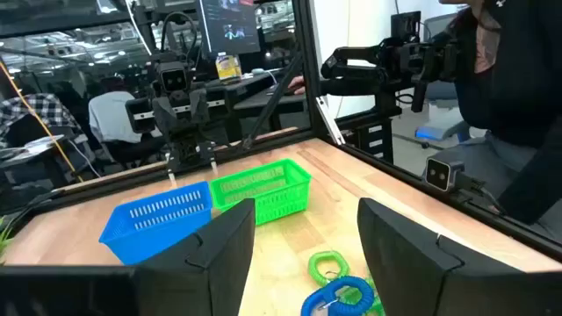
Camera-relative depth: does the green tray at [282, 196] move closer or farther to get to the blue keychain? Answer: closer
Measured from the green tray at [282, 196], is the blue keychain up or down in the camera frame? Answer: down
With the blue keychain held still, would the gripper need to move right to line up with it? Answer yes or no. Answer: yes
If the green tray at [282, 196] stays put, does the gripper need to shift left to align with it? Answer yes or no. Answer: yes
